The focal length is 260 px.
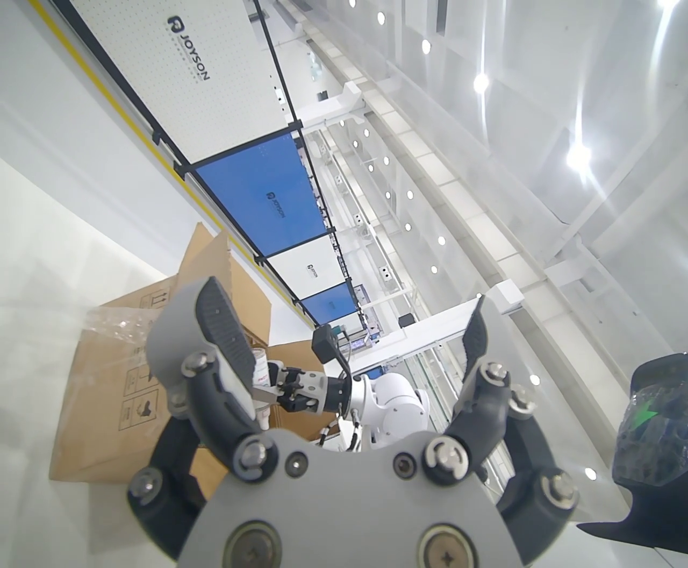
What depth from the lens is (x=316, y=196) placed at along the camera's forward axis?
9.846ft

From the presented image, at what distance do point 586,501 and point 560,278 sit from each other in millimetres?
4795

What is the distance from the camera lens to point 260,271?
3512 mm

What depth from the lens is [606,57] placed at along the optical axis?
121.81 inches

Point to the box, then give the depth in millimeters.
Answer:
[107,386], 301 millimeters

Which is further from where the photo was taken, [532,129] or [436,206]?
[436,206]

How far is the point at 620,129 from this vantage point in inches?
135.95

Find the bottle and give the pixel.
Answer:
(258, 372)

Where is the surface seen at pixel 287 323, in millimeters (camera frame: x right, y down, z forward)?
(-969, 607, 3937)

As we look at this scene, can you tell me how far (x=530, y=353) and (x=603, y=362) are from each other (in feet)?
4.981

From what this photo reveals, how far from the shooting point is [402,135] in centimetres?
717.9

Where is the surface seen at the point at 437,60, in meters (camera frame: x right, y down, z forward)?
(1.949, -5.078, 5.565)

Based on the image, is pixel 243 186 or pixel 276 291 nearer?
pixel 243 186

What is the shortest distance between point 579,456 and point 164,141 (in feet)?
29.073

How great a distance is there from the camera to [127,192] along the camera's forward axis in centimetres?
150.3

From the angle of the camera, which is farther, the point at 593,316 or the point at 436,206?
the point at 436,206

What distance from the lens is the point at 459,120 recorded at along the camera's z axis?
599.1 cm

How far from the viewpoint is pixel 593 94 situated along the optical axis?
3.539 meters

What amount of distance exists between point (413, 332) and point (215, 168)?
5.429 meters
